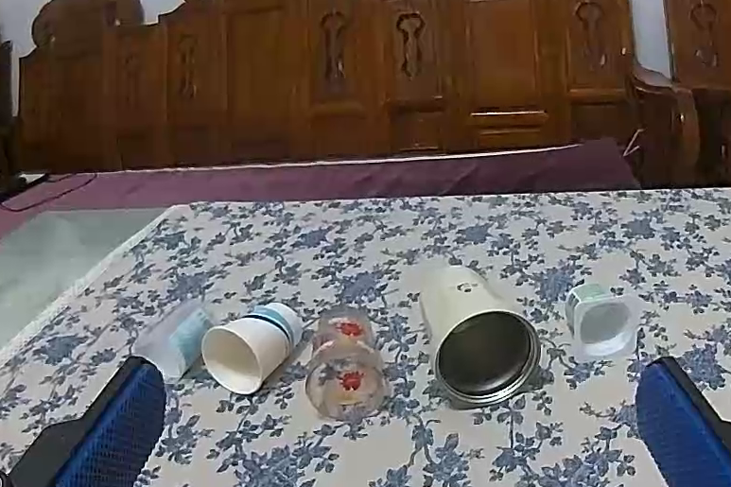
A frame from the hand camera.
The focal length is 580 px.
is a 4 cm opening between the fingers wide enough for the white paper cup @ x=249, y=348?
[1] No [2] Yes

[1] No

Without touching the camera, which way should the white paper cup be moved sideways so that it's centred horizontally in the frame?
[1] right [2] left

[1] right

